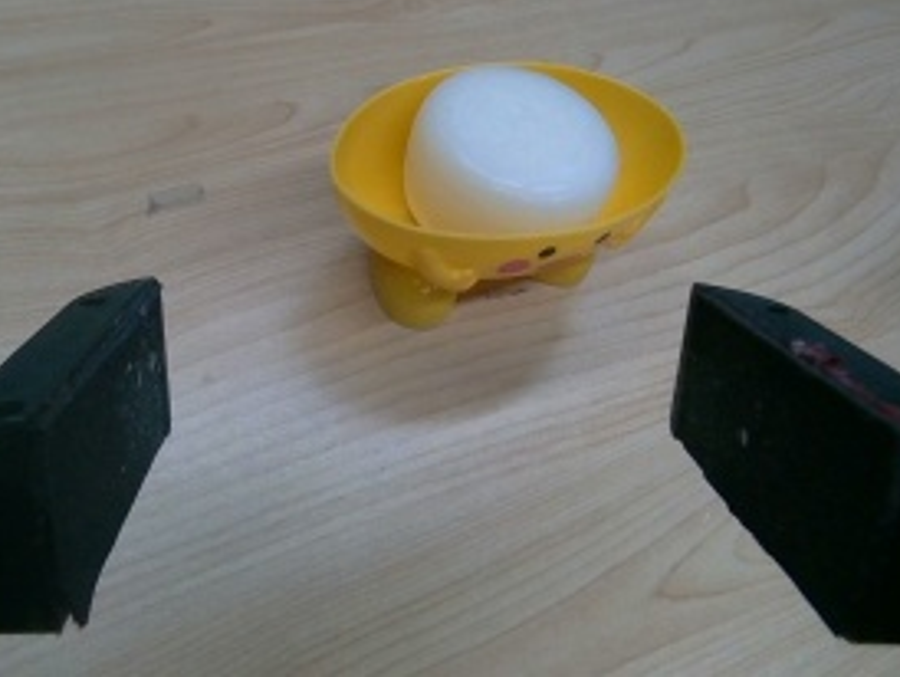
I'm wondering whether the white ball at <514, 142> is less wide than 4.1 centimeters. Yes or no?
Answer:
No.
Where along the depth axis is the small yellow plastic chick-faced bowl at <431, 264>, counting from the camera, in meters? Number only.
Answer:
0.210
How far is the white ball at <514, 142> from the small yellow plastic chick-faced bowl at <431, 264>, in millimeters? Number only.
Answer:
44
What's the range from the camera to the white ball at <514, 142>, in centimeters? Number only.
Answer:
21.4
